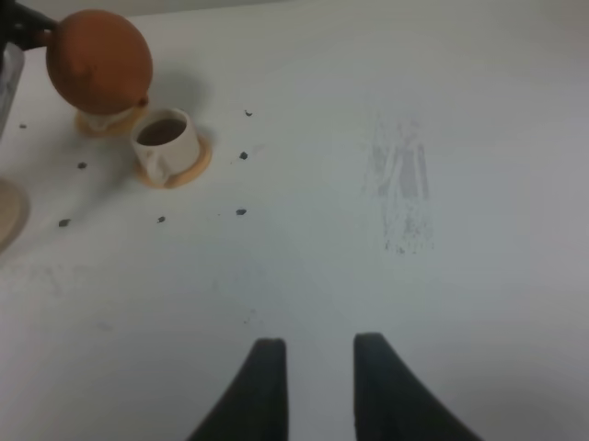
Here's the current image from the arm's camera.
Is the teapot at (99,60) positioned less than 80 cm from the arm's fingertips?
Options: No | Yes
Yes
